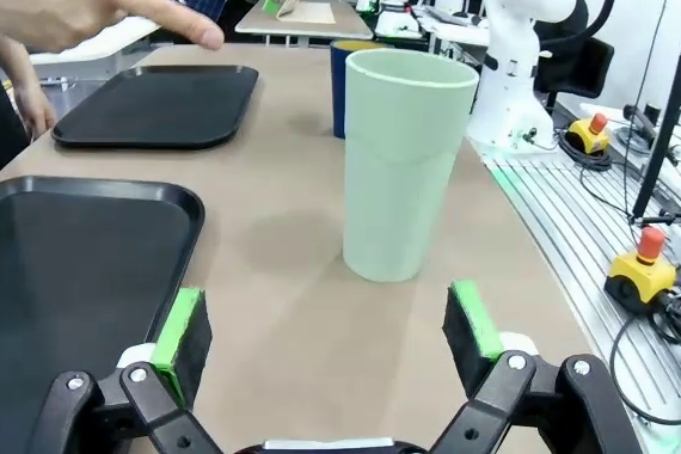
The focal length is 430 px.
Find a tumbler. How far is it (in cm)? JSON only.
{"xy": [406, 164], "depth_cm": 26.5}
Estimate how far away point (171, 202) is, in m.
0.39
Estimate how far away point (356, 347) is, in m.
0.26
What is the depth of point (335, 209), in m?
0.40
